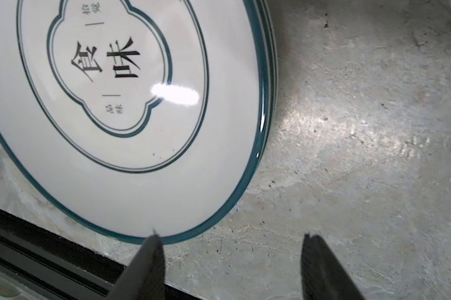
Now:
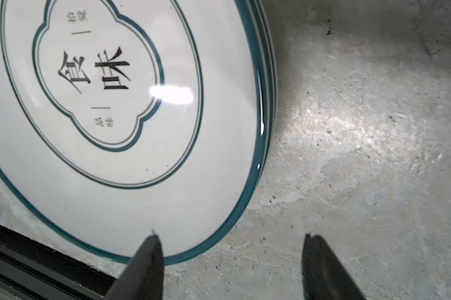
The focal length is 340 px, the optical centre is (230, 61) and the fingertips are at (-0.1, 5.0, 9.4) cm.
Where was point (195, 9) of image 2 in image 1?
[203, 0]
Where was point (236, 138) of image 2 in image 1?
[237, 127]
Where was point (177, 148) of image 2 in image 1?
[183, 134]
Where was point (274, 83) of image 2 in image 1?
[275, 73]
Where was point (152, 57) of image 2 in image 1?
[161, 47]
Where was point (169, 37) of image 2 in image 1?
[177, 28]
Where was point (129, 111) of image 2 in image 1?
[138, 99]
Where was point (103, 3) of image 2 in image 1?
out of view
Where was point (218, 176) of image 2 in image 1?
[220, 161]
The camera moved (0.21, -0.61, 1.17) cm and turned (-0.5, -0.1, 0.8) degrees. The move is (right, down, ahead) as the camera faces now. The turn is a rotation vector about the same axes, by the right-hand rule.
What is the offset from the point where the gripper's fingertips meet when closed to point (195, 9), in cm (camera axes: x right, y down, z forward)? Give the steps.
Match in image 1: (203, 0)
Lens distortion: small, but non-square pixels can throw off triangulation
Estimated depth: about 14.1 cm
Right of the camera: about -1.5 cm
Down from the camera: about -2.0 cm
Offset = (right, down, depth) - fingertips = (-1.5, -2.0, 14.1) - (-0.1, 5.0, 9.4) = (-1.4, -7.0, 4.7) cm
Would the fingertips close on that exact spot? no
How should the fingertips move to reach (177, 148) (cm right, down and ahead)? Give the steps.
Match in image 1: (183, 134)
Lens distortion: small
Corrected for the turn = (183, 134) rotated by (0.5, 0.1, -0.8) degrees = (185, 132)
Parallax in y = 132 - 148 = -16 px
Pixels from centre = 132 - 61 = 71 px
Depth = (focal length * move down - pixels from centre * move ahead) / parallax = (340 * (-0.61) - 71 * 1.17) / (-16) = (-207.4 - 83.07) / (-16) = -290.47 / (-16) = 18.2 cm
Right of the camera: about -2.8 cm
Down from the camera: about 4.3 cm
Offset = (right, down, depth) - fingertips = (-2.8, 4.3, 18.2) - (-0.1, 5.0, 9.4) = (-2.7, -0.7, 8.8) cm
Would the fingertips close on that exact spot? no
